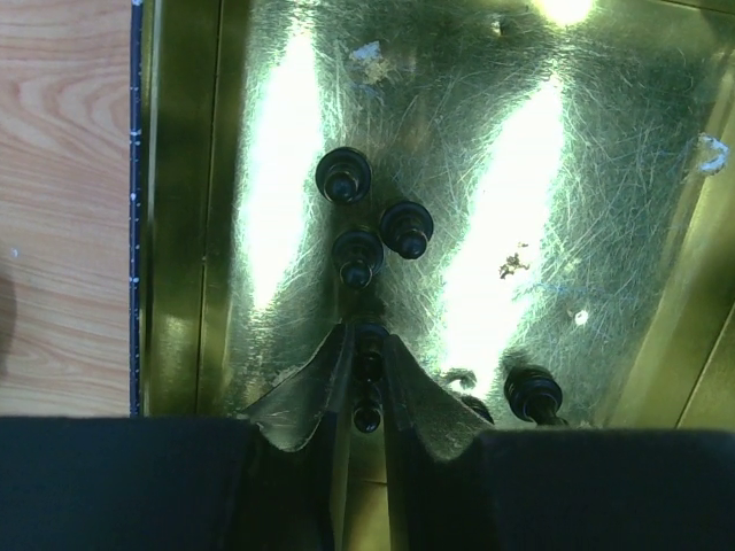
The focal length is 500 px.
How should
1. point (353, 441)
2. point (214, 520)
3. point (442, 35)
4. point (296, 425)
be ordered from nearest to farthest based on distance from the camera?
point (214, 520), point (296, 425), point (442, 35), point (353, 441)

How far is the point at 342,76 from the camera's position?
135 millimetres

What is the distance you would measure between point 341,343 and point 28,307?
112mm

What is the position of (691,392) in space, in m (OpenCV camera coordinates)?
(0.111, 0.040, 0.168)

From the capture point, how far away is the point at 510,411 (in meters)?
0.172

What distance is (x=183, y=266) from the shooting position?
14.7 centimetres

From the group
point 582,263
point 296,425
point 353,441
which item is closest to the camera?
point 296,425

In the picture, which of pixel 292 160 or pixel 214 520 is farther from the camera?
pixel 292 160

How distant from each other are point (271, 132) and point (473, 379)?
0.335 feet

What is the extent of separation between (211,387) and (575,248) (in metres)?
0.126

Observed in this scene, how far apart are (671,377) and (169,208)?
0.169 m

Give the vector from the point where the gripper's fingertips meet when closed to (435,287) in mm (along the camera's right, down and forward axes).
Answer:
(22, -16, 7)

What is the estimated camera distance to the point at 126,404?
6.91 inches

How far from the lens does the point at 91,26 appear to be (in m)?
0.135

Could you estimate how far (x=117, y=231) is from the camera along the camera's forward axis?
6.07 inches

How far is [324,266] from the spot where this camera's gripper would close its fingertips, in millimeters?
27

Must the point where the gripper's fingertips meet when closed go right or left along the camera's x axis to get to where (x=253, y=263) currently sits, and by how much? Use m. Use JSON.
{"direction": "left", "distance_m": 0.035}

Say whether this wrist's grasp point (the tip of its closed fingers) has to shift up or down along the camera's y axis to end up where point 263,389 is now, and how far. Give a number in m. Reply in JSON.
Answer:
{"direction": "down", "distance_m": 0.019}

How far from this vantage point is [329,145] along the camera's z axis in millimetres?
141

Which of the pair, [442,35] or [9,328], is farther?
[9,328]

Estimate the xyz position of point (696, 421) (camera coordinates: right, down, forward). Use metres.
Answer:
(0.115, 0.051, 0.171)

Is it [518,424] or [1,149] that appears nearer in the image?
[1,149]

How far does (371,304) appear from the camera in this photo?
0.517 feet

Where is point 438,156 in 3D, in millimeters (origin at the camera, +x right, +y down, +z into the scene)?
(20, -34, 142)

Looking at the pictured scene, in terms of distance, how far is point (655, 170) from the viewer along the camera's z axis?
0.470ft

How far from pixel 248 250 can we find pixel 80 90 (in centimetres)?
6.5
